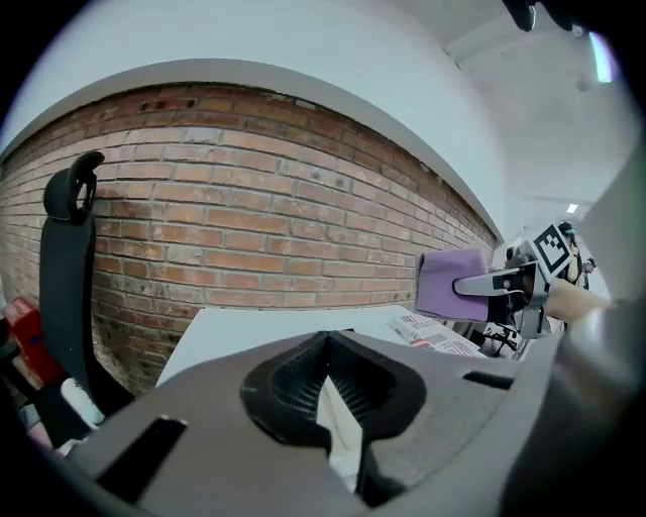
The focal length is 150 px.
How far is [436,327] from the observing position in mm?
424

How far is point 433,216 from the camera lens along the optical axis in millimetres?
709

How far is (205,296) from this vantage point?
38.9cm

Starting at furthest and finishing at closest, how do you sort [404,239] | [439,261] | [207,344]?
[404,239]
[207,344]
[439,261]

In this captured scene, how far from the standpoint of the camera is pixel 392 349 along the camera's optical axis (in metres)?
0.07

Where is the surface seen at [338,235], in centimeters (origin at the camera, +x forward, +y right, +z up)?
(51.8, 4.9, 7.5)

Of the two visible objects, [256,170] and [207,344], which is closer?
[207,344]

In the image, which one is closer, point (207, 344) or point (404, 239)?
point (207, 344)

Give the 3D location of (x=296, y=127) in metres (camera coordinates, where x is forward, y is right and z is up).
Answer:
(0.392, -0.089, 0.411)

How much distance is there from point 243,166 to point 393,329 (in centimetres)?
69.3

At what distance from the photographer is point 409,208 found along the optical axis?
626 mm

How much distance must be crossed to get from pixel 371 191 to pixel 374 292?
415mm

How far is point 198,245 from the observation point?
0.36m

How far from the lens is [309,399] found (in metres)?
0.08

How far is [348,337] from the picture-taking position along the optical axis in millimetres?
97

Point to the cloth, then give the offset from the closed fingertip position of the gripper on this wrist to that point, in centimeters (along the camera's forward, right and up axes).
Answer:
(447, 284), offset (9.2, 18.7, 1.1)

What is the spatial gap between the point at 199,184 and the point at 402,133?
2.225 feet

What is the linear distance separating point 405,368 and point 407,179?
753mm
